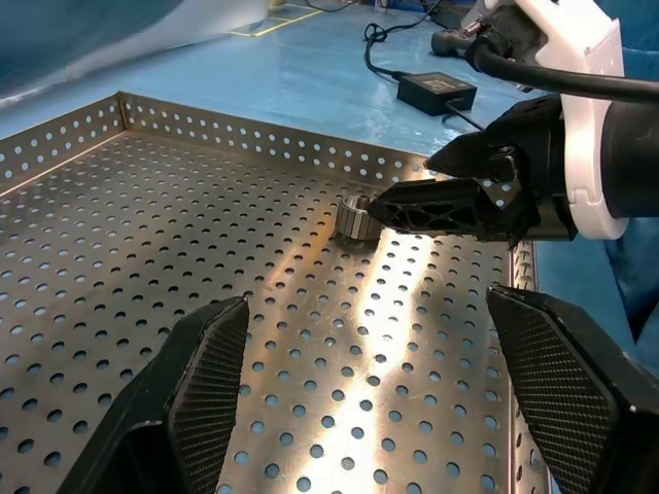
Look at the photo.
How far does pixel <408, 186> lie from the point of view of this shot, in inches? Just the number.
9.0
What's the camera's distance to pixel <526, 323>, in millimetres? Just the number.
86
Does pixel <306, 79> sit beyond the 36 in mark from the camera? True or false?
false
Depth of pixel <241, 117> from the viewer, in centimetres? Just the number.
38.2
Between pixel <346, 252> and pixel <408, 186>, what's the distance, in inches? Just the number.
3.2
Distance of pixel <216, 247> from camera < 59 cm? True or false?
true
